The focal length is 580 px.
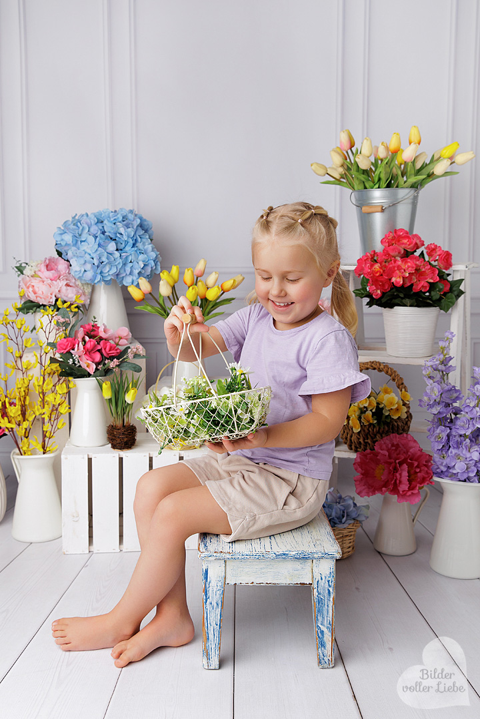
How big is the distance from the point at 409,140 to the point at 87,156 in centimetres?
139

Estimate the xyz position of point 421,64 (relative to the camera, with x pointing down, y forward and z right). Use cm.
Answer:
(-131, 259, 80)

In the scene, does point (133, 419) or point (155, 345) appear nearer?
point (133, 419)

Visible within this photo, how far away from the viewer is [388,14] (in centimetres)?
257

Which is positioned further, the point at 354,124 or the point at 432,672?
the point at 354,124

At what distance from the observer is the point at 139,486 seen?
1469mm

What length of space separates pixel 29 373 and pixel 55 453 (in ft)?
1.31

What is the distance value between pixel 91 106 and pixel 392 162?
1.36 meters

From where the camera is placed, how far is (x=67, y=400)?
2223 millimetres

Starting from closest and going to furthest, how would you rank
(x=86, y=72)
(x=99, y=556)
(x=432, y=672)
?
(x=432, y=672)
(x=99, y=556)
(x=86, y=72)

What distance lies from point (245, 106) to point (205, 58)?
0.27 m

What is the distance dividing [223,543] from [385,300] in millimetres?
1073

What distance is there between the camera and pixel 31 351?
7.66 ft

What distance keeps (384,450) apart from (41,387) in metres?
1.21

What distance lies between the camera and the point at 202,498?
1.34 m

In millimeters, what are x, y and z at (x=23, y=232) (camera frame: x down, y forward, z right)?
(-576, 2635, -979)

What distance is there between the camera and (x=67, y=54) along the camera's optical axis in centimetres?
255

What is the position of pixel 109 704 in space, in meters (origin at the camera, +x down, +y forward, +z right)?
(0.72, 1.21, -0.27)

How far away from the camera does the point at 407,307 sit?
78.6 inches

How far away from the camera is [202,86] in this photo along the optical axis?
8.43 ft

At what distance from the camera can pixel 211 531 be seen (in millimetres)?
1345

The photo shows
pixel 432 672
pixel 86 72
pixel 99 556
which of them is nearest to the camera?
pixel 432 672

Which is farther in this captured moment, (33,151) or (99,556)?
(33,151)
